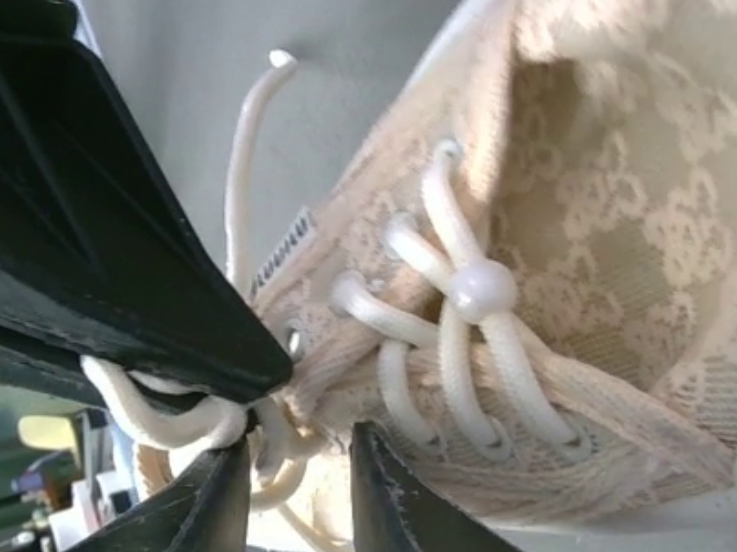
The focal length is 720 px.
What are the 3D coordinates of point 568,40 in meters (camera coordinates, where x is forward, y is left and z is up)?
(0.096, -0.025, 0.030)

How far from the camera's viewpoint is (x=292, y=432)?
5.58 inches

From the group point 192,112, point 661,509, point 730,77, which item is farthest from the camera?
point 192,112

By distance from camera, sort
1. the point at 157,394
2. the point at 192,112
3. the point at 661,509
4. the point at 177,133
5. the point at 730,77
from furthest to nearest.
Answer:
the point at 177,133 → the point at 192,112 → the point at 157,394 → the point at 661,509 → the point at 730,77

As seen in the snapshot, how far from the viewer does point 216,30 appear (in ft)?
1.098

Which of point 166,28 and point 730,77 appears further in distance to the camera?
point 166,28

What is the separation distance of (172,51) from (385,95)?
0.219 metres

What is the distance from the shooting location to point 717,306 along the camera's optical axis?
9.2 cm

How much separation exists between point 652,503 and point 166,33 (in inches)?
14.69

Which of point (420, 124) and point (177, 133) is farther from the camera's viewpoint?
point (177, 133)

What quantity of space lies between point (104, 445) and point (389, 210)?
0.911 meters

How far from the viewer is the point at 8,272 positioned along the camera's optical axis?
104 mm

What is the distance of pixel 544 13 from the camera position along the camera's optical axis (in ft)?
0.321

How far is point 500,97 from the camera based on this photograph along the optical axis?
104 mm

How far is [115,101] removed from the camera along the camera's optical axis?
14.1cm

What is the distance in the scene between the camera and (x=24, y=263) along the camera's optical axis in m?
0.108

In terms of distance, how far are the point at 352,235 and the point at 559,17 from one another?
0.184 ft

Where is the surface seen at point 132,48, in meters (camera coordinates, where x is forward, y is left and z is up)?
(0.471, 0.155, 0.149)

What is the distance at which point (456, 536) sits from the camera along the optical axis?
0.087 meters

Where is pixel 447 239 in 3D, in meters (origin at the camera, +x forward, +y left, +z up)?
(0.110, -0.012, 0.005)

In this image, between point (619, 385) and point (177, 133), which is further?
point (177, 133)
